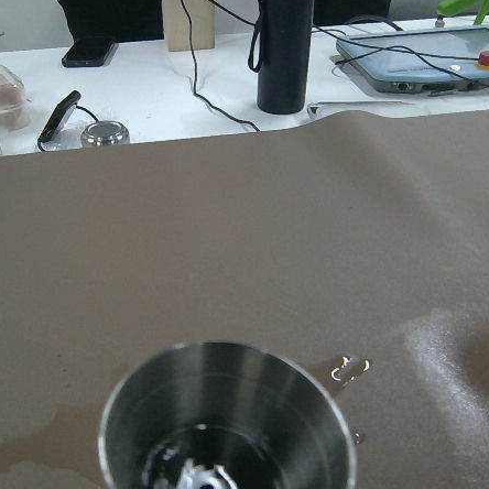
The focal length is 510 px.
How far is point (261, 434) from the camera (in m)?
0.21
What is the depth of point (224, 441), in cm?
21.1
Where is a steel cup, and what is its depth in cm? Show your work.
Location: (226, 428)
Endpoints: (101, 415), (341, 415)
Span in pixels = 341 - 101 = 240 px
Real span ≈ 9.2 cm
Distance = focal length * real span / span in pixels = 510 * 9.2 / 240 = 19.6 cm
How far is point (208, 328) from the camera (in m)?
0.27
